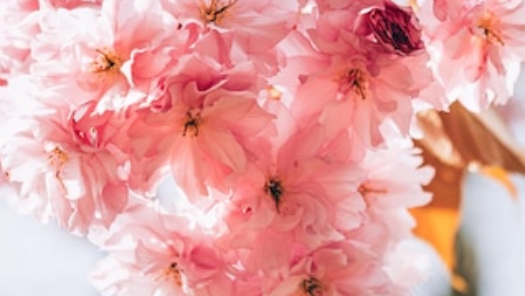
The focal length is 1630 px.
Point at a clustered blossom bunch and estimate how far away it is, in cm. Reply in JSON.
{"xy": [217, 81], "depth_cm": 41.6}
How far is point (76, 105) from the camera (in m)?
0.42
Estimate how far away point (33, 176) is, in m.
0.42
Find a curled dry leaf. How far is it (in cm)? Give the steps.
Location: (453, 162)
Edges: (433, 247), (491, 113)
Apparent size = sqrt((491 - 433)**2 + (247 - 113)**2) = 146 px
Physical size ~ 4.4 cm
Depth = focal length * physical size / apparent size = 1630 * 4.4 / 146 = 49.1 cm
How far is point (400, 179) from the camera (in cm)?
47.1
